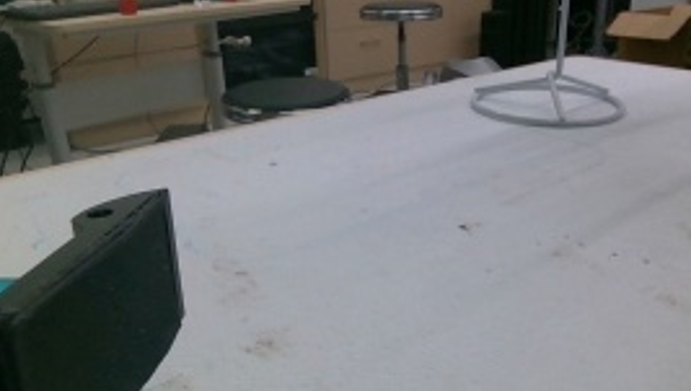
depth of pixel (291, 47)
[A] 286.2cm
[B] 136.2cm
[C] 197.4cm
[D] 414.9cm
[A] 286.2cm
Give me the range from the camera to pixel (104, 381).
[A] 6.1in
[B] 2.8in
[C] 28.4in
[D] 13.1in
[B] 2.8in
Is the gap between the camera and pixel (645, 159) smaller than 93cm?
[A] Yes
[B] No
[A] Yes
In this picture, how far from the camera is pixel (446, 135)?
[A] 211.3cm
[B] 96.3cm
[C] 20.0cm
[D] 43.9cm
[D] 43.9cm
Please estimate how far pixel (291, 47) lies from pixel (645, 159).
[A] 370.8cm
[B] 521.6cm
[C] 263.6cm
[C] 263.6cm
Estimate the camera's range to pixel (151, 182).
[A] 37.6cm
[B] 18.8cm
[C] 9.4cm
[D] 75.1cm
[A] 37.6cm
